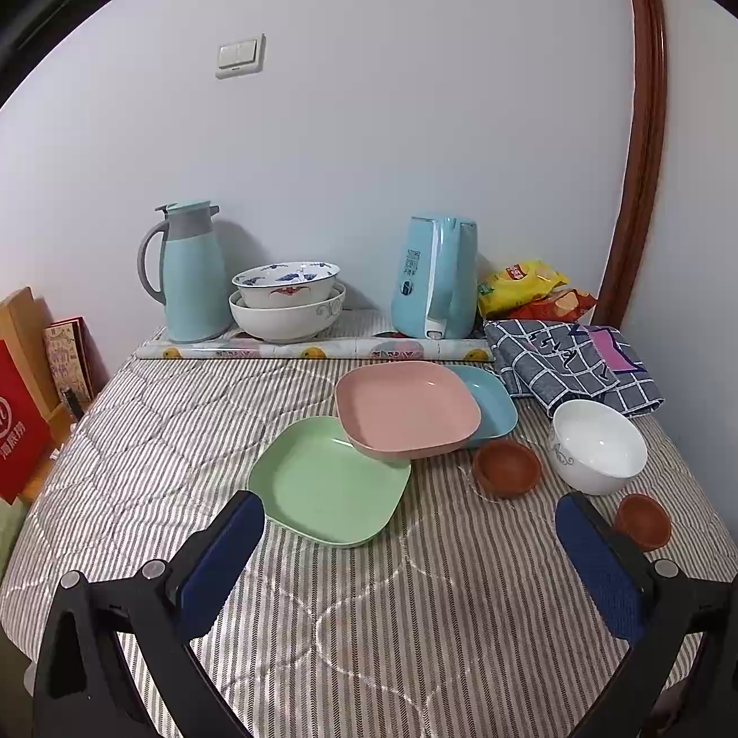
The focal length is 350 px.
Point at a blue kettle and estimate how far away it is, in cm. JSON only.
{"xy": [436, 283], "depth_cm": 45.7}
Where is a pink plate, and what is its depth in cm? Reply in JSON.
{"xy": [408, 409], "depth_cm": 38.8}
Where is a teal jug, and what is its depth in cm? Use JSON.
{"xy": [191, 272], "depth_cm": 46.4}
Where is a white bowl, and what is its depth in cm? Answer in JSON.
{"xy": [597, 446], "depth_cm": 37.8}
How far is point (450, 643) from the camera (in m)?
0.219
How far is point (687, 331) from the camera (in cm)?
50.1
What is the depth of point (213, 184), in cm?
49.1
